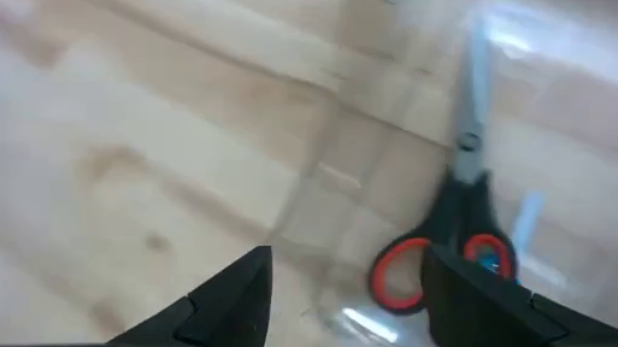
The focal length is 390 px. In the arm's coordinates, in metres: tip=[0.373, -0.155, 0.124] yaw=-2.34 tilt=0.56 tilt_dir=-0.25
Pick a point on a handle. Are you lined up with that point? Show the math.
Handle: at (400, 305)
Going straight down, the gripper lands at: (401, 258)
Gap right in the image ~ 0.000 m
Gap up in the image ~ -0.027 m
Image right, in the arm's axes = (cos(yaw), sin(yaw)) = (cos(-2.34), sin(-2.34)) = (-0.696, -0.718)
Image up, in the arm's axes = (-sin(yaw), cos(yaw)) = (0.718, -0.696)
Move = gap right * image right + gap up * image up = 0.000 * (-0.696, -0.718) + (-0.027) * (0.718, -0.696) = (-0.019, 0.019) m
Target = tip + move = (0.373, -0.155) + (-0.019, 0.019) = (0.354, -0.136) m
Distance to move = sqrt((-0.019)**2 + 0.019**2) = 0.027 m
Lined up (within 0.02 m)? 0.027 >= 0.02, so no
